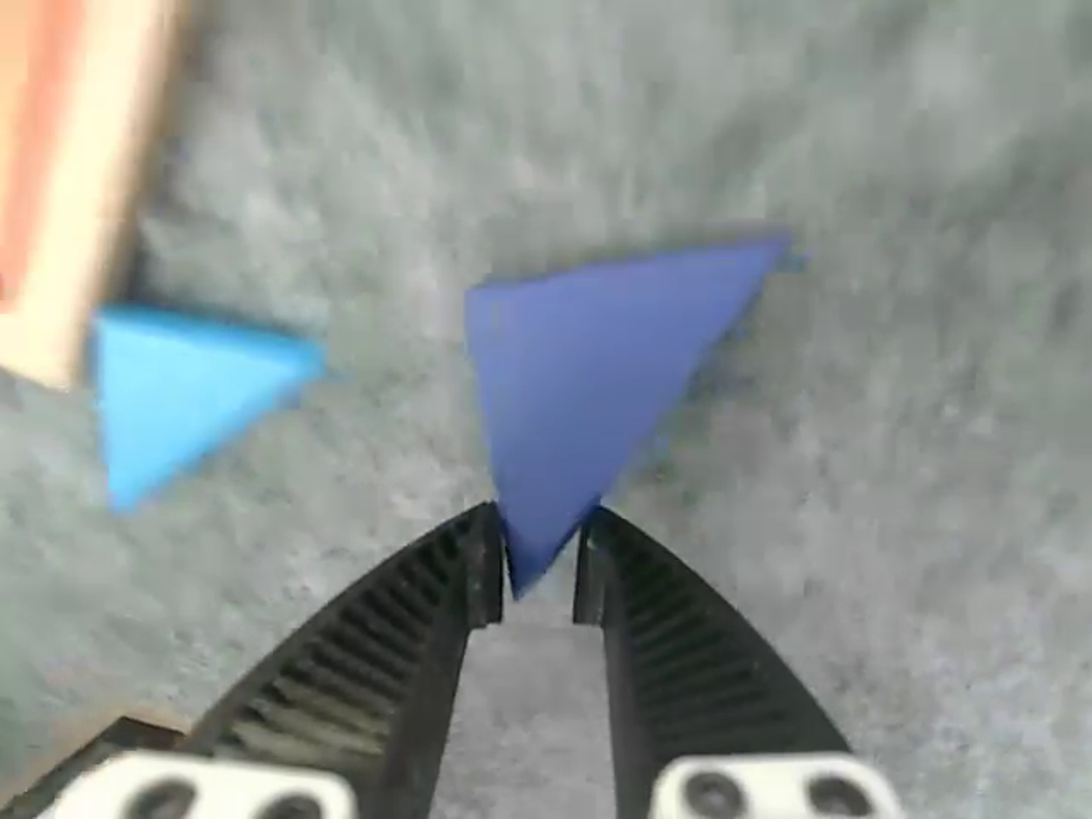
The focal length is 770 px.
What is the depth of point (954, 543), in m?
0.143
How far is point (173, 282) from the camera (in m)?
0.122
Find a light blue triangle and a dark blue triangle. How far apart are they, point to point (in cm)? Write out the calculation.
Light blue triangle: at (183, 383), depth ≈ 12.2 cm
Dark blue triangle: at (592, 316), depth ≈ 11.5 cm
Offset across the image ≈ 6.5 cm
Depth offset = 12.2 − 11.5 = 0.7 cm
Total distance = √(offset across the image² + depth offset²) = √(6.5² + 0.7²) = 6.5 cm
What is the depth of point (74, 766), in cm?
16.2
